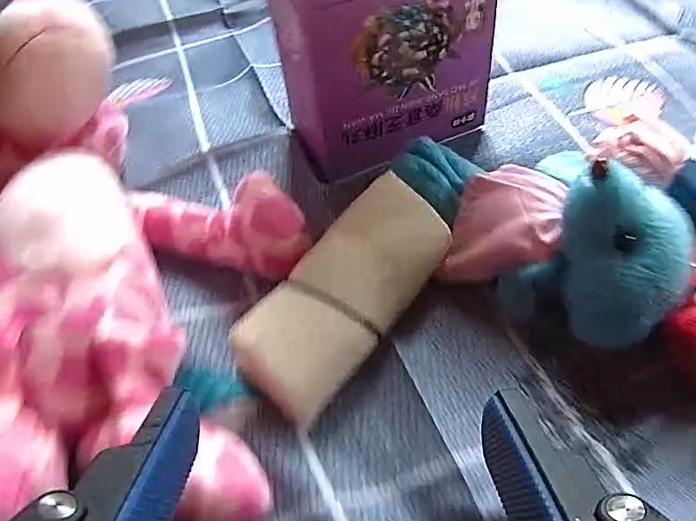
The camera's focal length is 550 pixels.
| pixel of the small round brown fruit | No small round brown fruit visible. |
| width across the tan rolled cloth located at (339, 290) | 1.8 inches. |
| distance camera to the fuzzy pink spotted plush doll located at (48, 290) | 6.6 inches. |
